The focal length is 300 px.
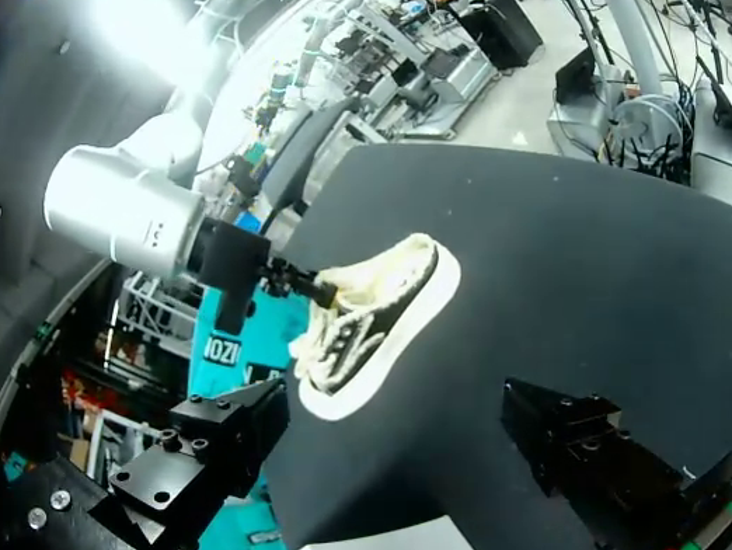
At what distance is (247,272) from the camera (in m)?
0.275

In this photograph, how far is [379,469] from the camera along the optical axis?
27.5 cm

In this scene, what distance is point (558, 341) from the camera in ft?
0.645

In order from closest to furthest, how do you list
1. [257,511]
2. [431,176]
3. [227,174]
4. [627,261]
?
[627,261]
[431,176]
[257,511]
[227,174]

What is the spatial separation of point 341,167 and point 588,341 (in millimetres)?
759

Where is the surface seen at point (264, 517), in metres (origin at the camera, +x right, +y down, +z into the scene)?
(-0.547, 1.195, 1.049)

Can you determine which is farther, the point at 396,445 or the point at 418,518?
the point at 396,445

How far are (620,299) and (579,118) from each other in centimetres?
93.1

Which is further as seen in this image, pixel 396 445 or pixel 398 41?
pixel 398 41

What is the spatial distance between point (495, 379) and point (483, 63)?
7.449 ft

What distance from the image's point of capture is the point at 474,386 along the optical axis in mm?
240

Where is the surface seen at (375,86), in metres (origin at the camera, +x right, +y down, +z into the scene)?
(0.055, -2.066, 2.774)

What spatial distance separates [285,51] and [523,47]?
4343 millimetres

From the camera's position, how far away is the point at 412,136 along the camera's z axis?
7.027ft

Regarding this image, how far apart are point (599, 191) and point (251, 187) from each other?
498.4 centimetres

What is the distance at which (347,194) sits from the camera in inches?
26.26

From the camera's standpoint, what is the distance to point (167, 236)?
0.737 ft

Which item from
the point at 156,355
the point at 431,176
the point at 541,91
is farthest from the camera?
the point at 156,355

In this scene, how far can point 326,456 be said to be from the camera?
347 mm

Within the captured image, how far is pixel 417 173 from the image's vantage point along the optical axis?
47.2 cm

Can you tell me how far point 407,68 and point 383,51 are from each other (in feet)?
5.804

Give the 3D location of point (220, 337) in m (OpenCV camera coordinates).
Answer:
(-0.249, 0.104, 0.455)

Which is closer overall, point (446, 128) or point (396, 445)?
point (396, 445)
